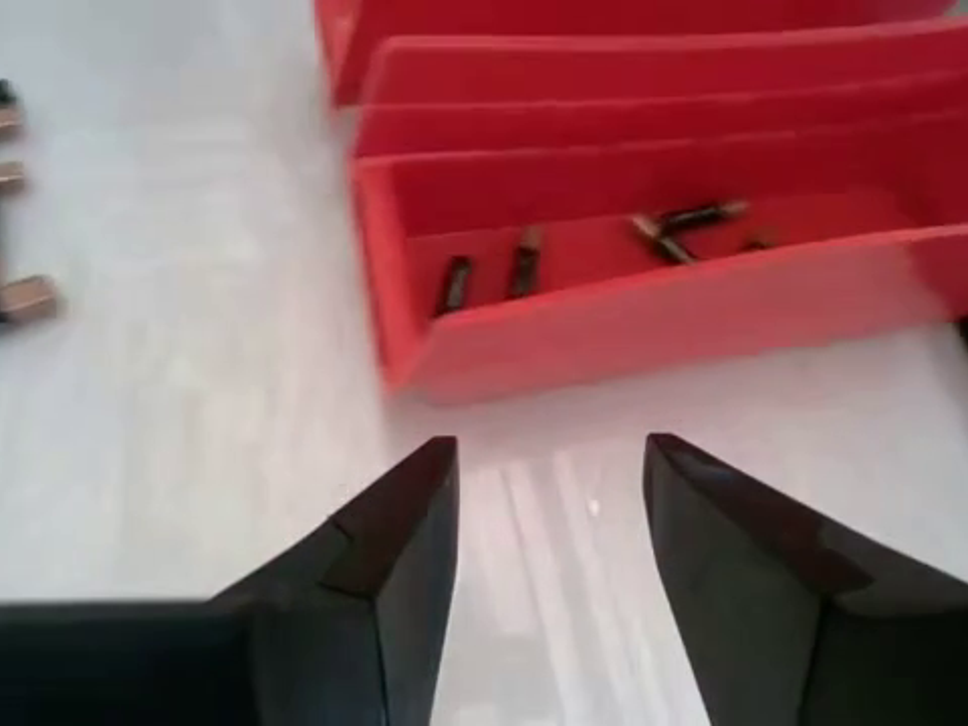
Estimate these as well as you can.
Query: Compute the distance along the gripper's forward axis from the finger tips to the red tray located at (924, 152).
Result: Approximately 0.234 m.
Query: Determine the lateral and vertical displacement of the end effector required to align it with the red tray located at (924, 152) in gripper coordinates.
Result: Move 0.201 m right and 0.039 m up.
